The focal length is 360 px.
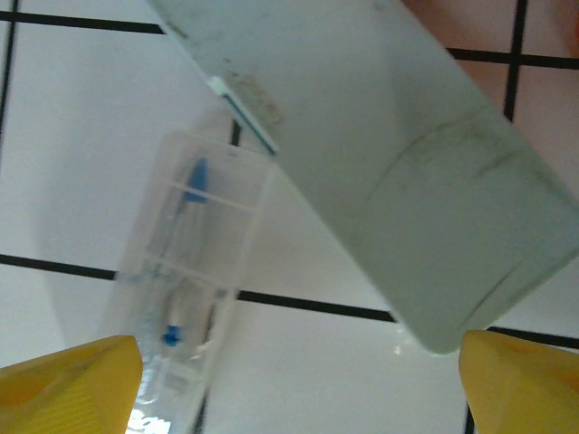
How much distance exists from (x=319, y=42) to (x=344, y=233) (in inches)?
2.40

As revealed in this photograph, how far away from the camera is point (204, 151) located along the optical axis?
0.14 meters

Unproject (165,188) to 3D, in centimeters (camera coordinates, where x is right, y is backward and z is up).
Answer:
(-4.9, -14.0, 1.3)

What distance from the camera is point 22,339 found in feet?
0.47

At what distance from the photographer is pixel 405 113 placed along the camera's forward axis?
11.0 centimetres

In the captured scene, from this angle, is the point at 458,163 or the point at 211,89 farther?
the point at 211,89

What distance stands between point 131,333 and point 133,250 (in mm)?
33

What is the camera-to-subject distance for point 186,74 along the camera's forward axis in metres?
0.14

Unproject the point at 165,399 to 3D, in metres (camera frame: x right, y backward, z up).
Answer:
(-0.049, -0.139, -0.070)

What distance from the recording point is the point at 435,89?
0.11 meters

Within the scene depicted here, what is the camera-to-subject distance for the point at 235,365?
0.14 metres

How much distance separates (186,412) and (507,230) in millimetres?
132

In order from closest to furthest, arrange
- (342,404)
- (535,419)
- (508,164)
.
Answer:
(535,419)
(508,164)
(342,404)

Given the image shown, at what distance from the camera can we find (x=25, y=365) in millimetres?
74

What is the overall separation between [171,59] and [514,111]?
0.432ft

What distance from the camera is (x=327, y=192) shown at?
0.11 meters

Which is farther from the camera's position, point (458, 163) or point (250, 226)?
point (250, 226)

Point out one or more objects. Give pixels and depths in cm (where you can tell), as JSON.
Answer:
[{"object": "pencil case", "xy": [194, 240], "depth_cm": 13.9}, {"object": "clear sleeve", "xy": [182, 299]}]
